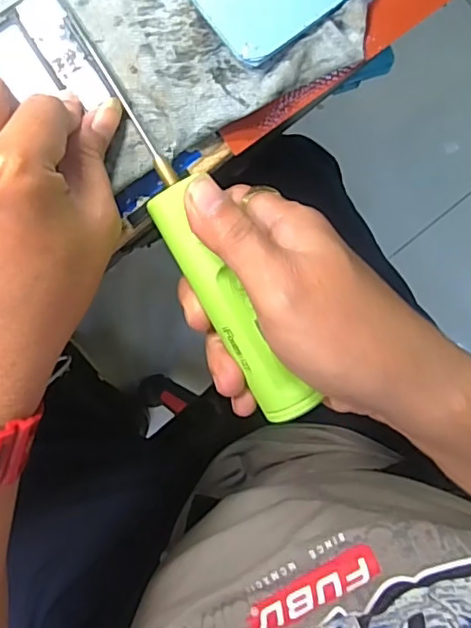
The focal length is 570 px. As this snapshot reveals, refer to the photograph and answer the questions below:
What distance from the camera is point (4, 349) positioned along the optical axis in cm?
21.6

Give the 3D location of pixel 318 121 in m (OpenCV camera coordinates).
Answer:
(0.158, -0.374, 1.062)

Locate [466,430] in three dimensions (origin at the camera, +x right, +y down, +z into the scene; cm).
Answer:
(9.2, 4.4, 25.1)

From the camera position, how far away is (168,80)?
26.3 cm

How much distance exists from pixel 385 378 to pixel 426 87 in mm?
1019

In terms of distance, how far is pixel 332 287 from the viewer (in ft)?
0.777

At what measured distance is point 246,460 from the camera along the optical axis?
509 mm

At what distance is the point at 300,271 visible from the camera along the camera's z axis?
0.237 metres

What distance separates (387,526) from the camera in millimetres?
338

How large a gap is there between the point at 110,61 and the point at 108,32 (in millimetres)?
14

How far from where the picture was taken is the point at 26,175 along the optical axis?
0.631 ft

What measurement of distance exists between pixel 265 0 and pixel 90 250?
0.491 feet

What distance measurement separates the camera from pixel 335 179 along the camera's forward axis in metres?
0.572

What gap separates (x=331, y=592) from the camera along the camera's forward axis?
1.112ft

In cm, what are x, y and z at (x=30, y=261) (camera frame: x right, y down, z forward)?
(-7.7, -2.0, 20.6)

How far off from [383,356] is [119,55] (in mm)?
185

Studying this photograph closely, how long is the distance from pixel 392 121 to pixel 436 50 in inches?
6.01

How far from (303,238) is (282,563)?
19.7cm
